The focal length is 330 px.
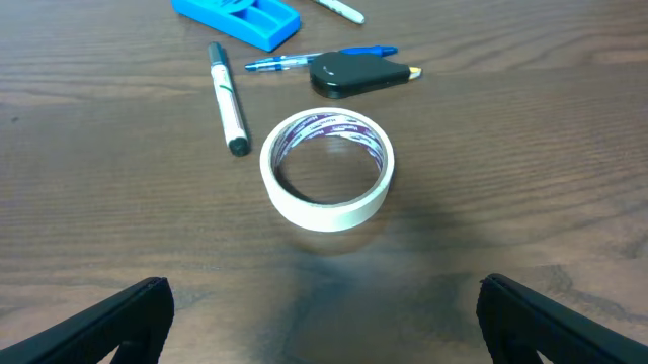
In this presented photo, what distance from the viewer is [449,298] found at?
189 mm

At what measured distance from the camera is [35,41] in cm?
34.5

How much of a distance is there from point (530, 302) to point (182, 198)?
0.217 meters

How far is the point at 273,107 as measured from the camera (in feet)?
0.921

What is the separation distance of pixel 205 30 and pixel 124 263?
25.3 centimetres

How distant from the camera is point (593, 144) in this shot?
24.7 cm

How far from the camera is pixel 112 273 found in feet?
0.672

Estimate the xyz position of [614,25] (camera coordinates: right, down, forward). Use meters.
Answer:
(0.293, -0.155, 0.326)

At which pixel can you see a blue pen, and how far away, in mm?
[295,62], 306 mm

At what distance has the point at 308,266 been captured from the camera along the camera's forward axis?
0.666 ft

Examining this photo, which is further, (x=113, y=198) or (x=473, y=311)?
(x=113, y=198)

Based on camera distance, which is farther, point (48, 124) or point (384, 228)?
point (48, 124)

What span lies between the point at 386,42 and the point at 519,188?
186mm

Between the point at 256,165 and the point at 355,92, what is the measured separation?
0.107 m

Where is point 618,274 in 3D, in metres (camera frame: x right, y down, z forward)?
(0.177, 0.056, 0.193)

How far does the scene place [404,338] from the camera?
0.179 metres

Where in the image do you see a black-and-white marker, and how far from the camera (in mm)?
[227, 98], 268 mm

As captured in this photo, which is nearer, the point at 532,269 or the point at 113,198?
the point at 532,269

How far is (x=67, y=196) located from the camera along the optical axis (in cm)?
23.7
